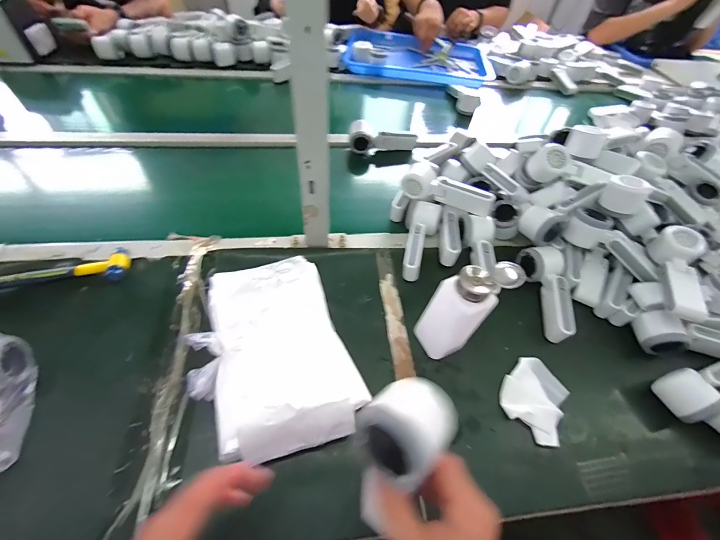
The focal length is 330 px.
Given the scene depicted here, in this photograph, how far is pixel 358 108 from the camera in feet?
3.681

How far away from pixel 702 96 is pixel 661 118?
0.221 meters

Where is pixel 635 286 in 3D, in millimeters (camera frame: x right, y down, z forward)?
(443, 27, 528)

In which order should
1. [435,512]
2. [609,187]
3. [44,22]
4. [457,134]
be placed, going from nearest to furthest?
[435,512], [609,187], [457,134], [44,22]

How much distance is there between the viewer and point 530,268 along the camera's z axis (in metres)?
0.573

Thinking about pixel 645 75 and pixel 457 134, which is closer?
pixel 457 134

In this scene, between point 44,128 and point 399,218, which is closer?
point 399,218

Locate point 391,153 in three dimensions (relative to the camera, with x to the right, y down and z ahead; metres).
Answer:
(0.079, -0.292, 0.823)

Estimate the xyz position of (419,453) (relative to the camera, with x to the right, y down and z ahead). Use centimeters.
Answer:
(4.1, 12.6, 22.6)

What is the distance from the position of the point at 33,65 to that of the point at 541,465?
1.499 metres

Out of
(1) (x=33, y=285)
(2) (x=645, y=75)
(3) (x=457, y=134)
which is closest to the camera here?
(1) (x=33, y=285)

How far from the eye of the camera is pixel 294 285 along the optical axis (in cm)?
48.2

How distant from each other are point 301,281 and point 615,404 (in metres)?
0.494

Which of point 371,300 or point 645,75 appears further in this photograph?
point 645,75

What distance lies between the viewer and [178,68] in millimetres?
1015

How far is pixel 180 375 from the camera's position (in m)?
0.441

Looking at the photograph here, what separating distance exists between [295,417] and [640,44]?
194.6cm

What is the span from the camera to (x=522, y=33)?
1135 mm

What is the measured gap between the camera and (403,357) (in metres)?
0.485

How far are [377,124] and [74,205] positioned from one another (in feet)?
3.720

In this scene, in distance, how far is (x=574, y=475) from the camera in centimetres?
40.7

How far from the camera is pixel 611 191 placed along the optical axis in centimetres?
55.5

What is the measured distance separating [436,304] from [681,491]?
0.380 m
